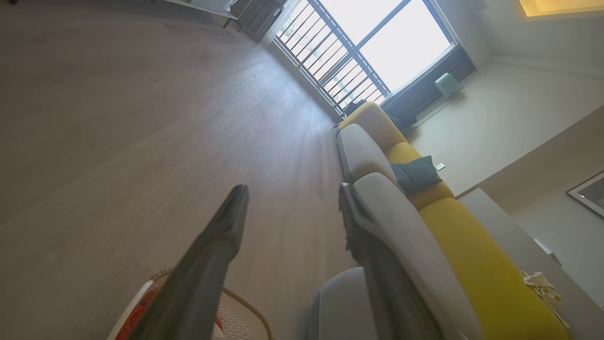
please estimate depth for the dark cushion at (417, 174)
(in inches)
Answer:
81.1 inches from the camera.
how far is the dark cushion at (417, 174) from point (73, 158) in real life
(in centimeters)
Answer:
About 220.3 centimeters apart.
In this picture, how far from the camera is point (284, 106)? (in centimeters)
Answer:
The depth is 215.0 centimeters.
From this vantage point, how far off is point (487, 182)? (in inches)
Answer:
Close to 81.4 inches.
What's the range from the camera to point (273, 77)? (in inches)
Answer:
The depth is 98.5 inches.
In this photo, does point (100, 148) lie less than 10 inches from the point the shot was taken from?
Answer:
Nope
